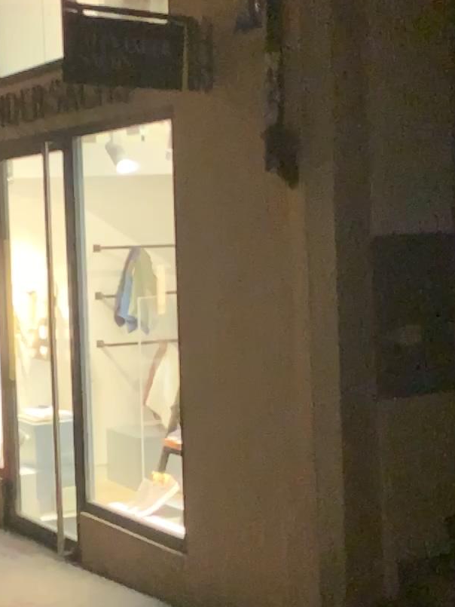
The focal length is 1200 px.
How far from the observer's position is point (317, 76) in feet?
15.7

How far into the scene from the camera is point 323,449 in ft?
16.1

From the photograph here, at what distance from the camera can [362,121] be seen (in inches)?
189

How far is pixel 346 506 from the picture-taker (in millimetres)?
4846

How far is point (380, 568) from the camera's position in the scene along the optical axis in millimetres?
4908

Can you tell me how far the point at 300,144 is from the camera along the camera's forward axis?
4.85 meters
